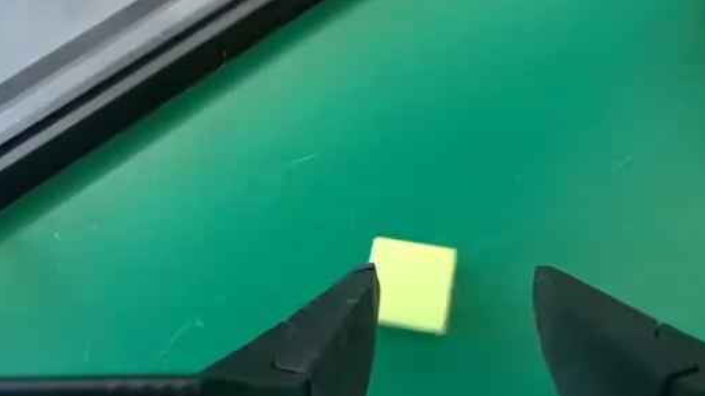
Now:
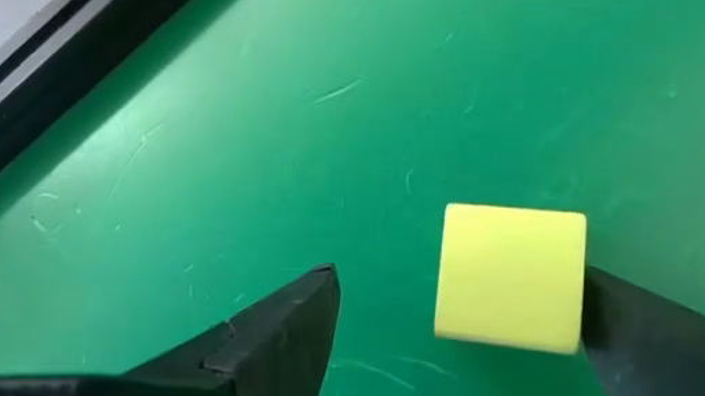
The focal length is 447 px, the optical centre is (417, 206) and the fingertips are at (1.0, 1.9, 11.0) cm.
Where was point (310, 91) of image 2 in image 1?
[284, 156]
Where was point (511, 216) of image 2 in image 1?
[413, 247]
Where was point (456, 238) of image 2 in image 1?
[377, 258]
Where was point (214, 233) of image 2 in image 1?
[204, 252]
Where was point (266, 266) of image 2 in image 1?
[243, 277]
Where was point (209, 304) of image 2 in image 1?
[197, 303]
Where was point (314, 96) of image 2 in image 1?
[286, 160]
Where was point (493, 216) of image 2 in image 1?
[403, 246]
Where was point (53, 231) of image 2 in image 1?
[69, 242]
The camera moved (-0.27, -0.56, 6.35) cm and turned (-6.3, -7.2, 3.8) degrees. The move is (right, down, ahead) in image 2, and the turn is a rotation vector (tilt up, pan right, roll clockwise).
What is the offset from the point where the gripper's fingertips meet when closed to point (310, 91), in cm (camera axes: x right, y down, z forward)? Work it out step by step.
Match in image 1: (284, 156)
Lens distortion: small
Without the rotation = (284, 156) rotated by (6.3, 7.2, -3.8) degrees = (337, 115)
Parallax in x = 337 - 310 = 27 px
Pixels from centre = 337 - 417 = -80 px
Depth = (focal length * move right - pixels from centre * move ahead) / parallax = (447 * (-0.27) - (-80) * 6.35) / 27 = (-120.69 - (-508)) / 27 = 387.31 / 27 = 14.3 cm
Right of the camera = (x - centre x) * depth / focal length = (310 - 417) * 14.3 / 447 = -3.4 cm
Down from the camera = (y - centre y) * depth / focal length = (91 - 206) * 14.3 / 447 = -3.7 cm
Offset = (right, down, depth) - fingertips = (-3.4, -3.7, 14.3) - (1.0, 1.9, 11.0) = (-4.4, -5.6, 3.3) cm
Would the fingertips close on that exact spot? no
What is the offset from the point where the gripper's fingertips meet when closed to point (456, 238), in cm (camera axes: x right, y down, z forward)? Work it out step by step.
Match in image 1: (377, 258)
Lens distortion: small
Without the rotation = (377, 258) rotated by (6.3, 7.2, -3.8) degrees = (435, 209)
Parallax in y = 209 - 238 = -29 px
Pixels from centre = 209 - 206 = 3 px
Depth = (focal length * move down - pixels from centre * move ahead) / parallax = (447 * (-0.56) - 3 * 6.35) / (-29) = (-250.32 - 19.05) / (-29) = -269.37 / (-29) = 9.3 cm
Right of the camera = (x - centre x) * depth / focal length = (456 - 417) * 9.3 / 447 = 0.8 cm
Down from the camera = (y - centre y) * depth / focal length = (238 - 206) * 9.3 / 447 = 0.7 cm
Offset = (right, down, depth) - fingertips = (0.8, 0.7, 9.3) - (1.0, 1.9, 11.0) = (-0.2, -1.2, -1.7) cm
Would the fingertips close on that exact spot? maybe
